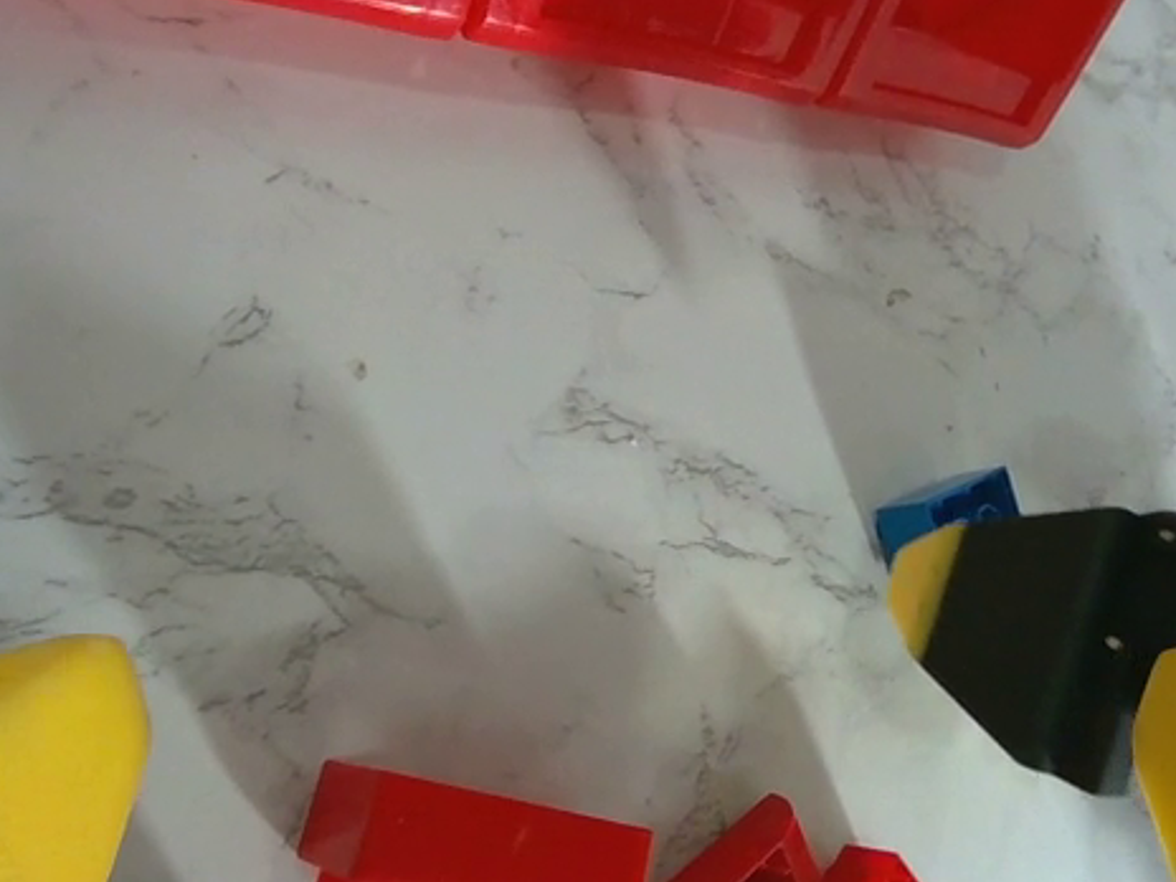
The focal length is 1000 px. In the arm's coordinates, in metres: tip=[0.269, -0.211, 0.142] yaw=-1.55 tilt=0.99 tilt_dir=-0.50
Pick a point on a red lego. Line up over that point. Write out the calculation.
Red lego: pixel (444, 852)
Where the gripper would land: (239, 687)
Error right in the image ~ 0.031 m
Error up in the image ~ -0.029 m
Image right, in the arm's axes = (cos(yaw), sin(yaw)) = (cos(-1.55), sin(-1.55)) = (0.021, -1.000)
Image up, in the arm's axes = (-sin(yaw), cos(yaw)) = (1.000, 0.021)
Move = error right * image right + error up * image up = 0.031 * (0.021, -1.000) + (-0.029) * (1.000, 0.021) = (-0.028, -0.032) m
New position = tip + move = (0.269, -0.211) + (-0.028, -0.032) = (0.241, -0.243) m
Distance to move = sqrt((-0.028)**2 + (-0.032)**2) = 0.043 m
Lined up before moving (within 0.02 m)? 0.043 >= 0.02, so no
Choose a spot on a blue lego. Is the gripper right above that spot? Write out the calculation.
Blue lego: pixel (974, 498)
Where the gripper would land: (239, 687)
Error right in the image ~ 0.215 m
Error up in the image ~ 0.062 m
Image right, in the arm's axes = (cos(yaw), sin(yaw)) = (cos(-1.55), sin(-1.55)) = (0.021, -1.000)
Image up, in the arm's axes = (-sin(yaw), cos(yaw)) = (1.000, 0.021)
Move = error right * image right + error up * image up = 0.215 * (0.021, -1.000) + 0.062 * (1.000, 0.021) = (0.067, -0.214) m
New position = tip + move = (0.269, -0.211) + (0.067, -0.214) = (0.336, -0.425) m
Distance to move = sqrt(0.067**2 + (-0.214)**2) = 0.224 m
Lined up (within 0.02 m)? 0.224 >= 0.02, so no
